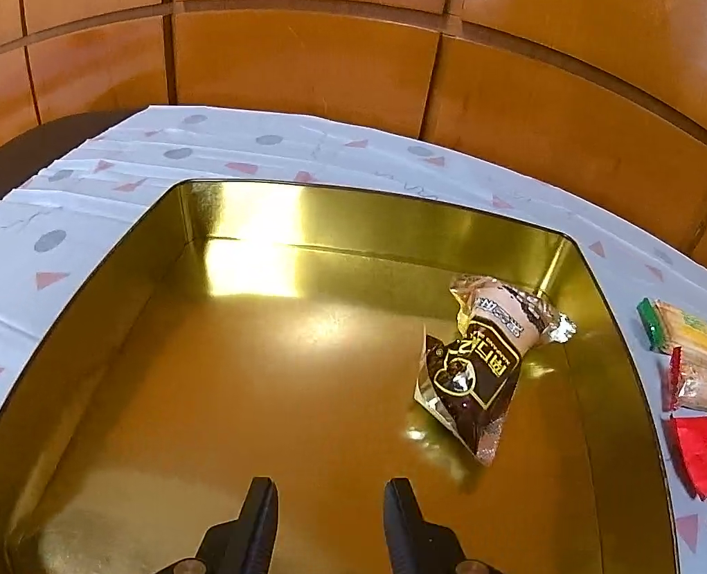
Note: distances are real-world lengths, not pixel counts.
- est. distance point (x=487, y=72) to point (x=163, y=90): 463 mm.
- point (x=611, y=554) depth from viewpoint: 141 mm.
- measured depth of point (x=656, y=266): 378 mm.
- distance between point (x=551, y=57) and point (x=101, y=174): 502 mm.
- point (x=656, y=266) to point (x=68, y=267) straight line: 547 mm.
- range to point (x=163, y=90): 573 mm.
- depth at point (x=487, y=72): 440 mm.
